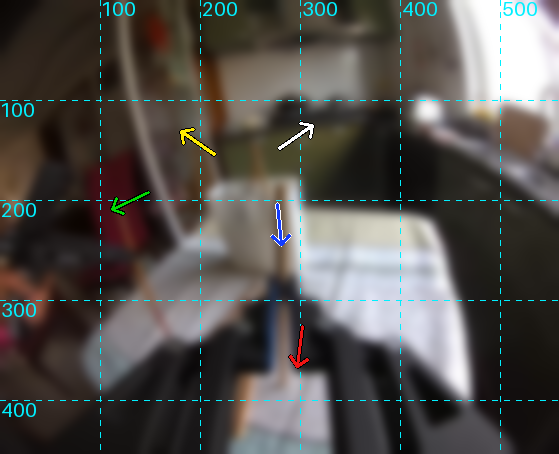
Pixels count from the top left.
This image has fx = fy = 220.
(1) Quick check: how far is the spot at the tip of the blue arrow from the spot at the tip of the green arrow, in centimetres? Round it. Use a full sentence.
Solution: The straight-line distance between the spot at the tip of the blue arrow and the spot at the tip of the green arrow is 111 cm.
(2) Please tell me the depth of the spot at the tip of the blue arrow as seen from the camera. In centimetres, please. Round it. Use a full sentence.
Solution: The spot at the tip of the blue arrow appears at a camera distance of 12 cm.
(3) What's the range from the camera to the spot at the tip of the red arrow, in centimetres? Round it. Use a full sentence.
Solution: In camera coordinates, the spot at the tip of the red arrow has a depth of 7 cm.
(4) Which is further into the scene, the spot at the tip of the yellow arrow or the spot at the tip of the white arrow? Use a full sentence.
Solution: Ranking the spot at the tip of the yellow arrow and the spot at the tip of the white arrow by depth, the farther comes out as the spot at the tip of the white arrow.
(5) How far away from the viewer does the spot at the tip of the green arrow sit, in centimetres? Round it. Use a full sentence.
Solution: Relative to the camera, the spot at the tip of the green arrow sits at a depth of 86 cm.
